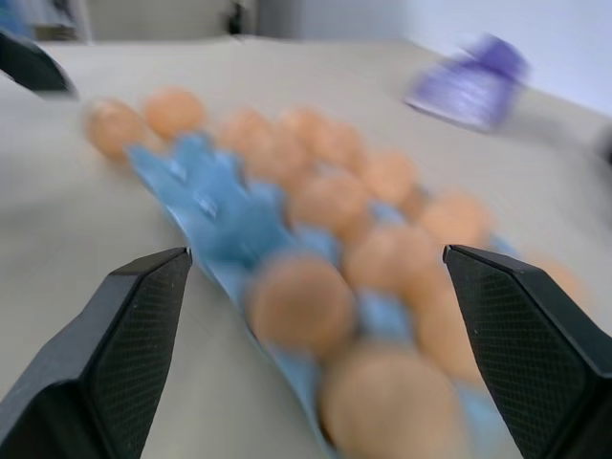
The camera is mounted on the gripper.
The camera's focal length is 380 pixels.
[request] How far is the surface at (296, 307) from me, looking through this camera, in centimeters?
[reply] ~14.9 cm
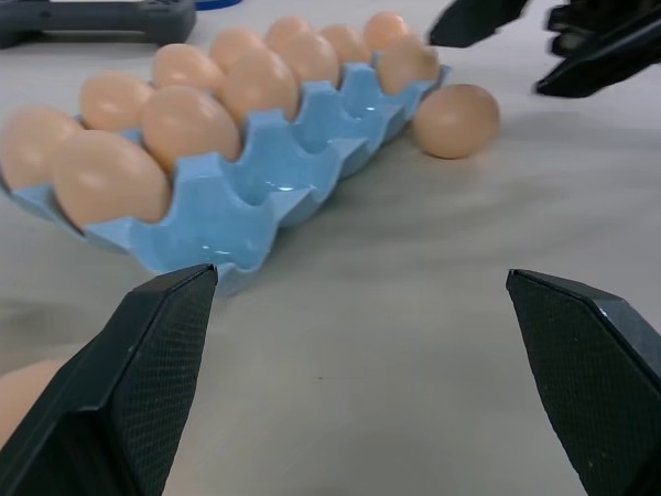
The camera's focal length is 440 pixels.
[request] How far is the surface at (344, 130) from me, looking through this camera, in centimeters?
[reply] ~23.4 cm
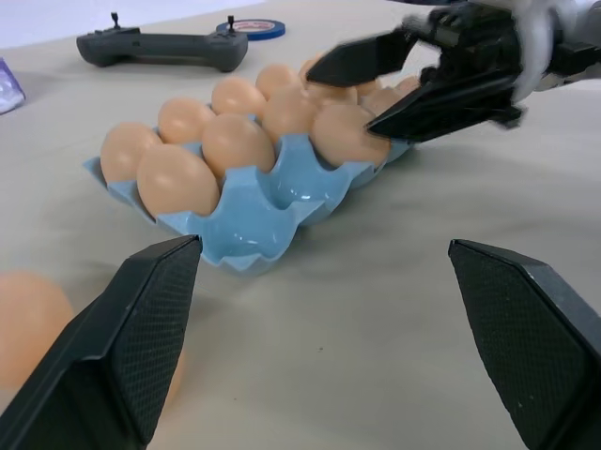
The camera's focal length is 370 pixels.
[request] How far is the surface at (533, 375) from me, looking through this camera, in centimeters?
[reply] ~6.7 cm
